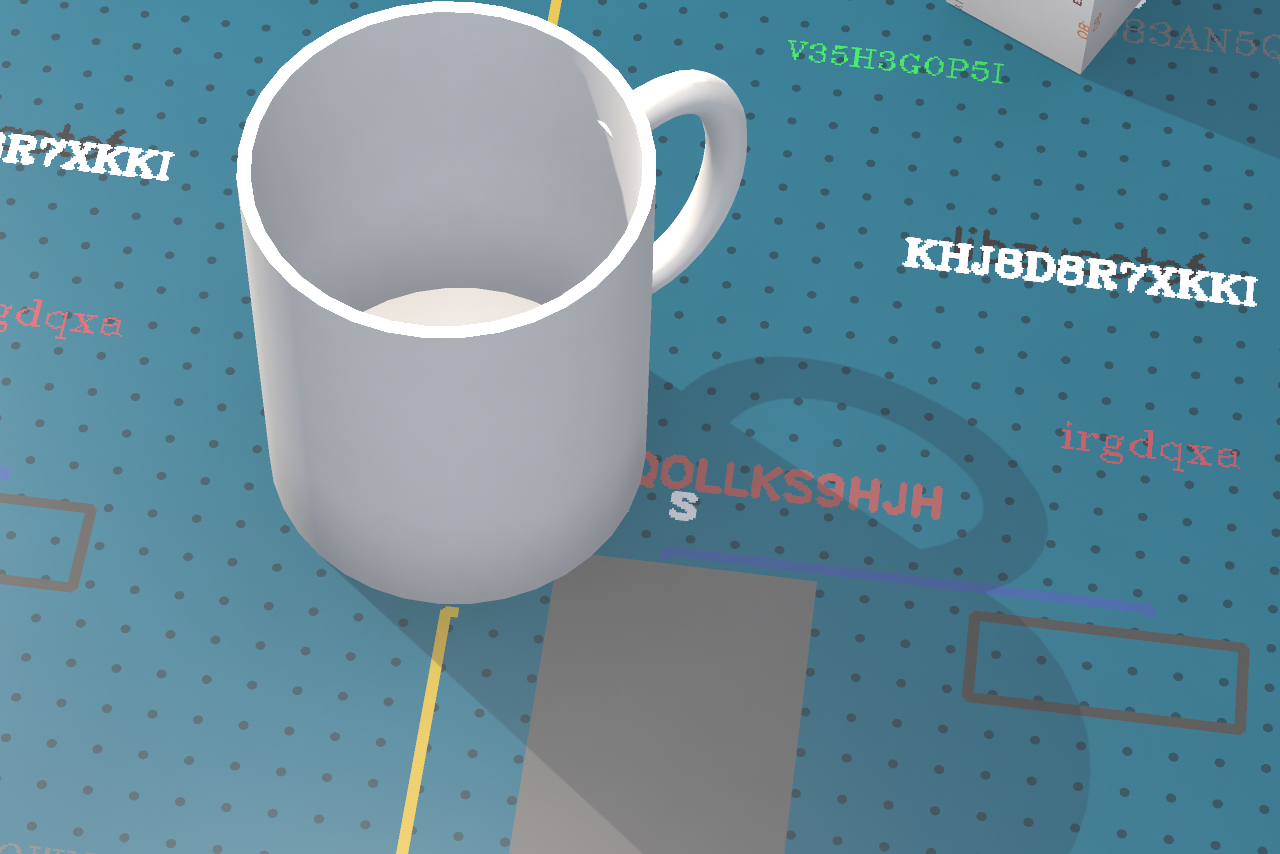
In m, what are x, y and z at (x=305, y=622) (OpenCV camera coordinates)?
(-0.078, 0.046, 0.877)

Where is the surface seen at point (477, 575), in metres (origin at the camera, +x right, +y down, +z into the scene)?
(-0.038, 0.034, 0.870)

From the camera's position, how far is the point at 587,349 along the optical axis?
81.3 cm

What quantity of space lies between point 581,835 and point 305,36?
240 mm

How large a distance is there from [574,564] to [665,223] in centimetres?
10.3

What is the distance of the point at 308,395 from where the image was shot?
827 millimetres

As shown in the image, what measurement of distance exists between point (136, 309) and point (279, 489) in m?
0.067

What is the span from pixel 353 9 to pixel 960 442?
20.1 cm

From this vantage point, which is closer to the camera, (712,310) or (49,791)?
(49,791)

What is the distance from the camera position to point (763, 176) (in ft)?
3.116

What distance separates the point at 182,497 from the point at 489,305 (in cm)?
9.0

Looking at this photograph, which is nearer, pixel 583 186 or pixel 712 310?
pixel 583 186

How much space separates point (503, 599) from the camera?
881 millimetres

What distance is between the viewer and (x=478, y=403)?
0.810 meters

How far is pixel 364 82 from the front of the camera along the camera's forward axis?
2.781 ft

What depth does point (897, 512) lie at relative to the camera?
897mm

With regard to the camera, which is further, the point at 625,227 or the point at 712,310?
the point at 712,310

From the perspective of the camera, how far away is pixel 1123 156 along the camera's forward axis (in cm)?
95.5

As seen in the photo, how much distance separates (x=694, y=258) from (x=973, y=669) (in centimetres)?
11.9

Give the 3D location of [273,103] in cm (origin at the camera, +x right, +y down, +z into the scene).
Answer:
(-8.0, -7.1, 82.2)

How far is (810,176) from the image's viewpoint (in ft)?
3.117
